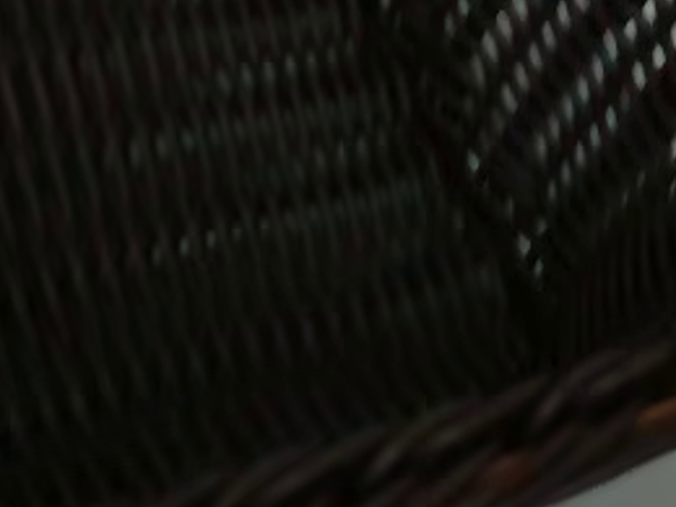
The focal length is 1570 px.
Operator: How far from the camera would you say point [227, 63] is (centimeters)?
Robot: Point [227, 63] sits about 32.9cm away.
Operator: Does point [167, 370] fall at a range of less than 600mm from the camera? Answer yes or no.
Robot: yes
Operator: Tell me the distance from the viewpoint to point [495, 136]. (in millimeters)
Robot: Somewhere near 329mm.
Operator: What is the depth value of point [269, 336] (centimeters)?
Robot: About 30.2cm.
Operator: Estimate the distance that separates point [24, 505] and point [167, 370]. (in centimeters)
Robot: It comes to 3.7cm.
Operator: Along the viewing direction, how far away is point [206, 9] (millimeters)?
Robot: 333mm from the camera.
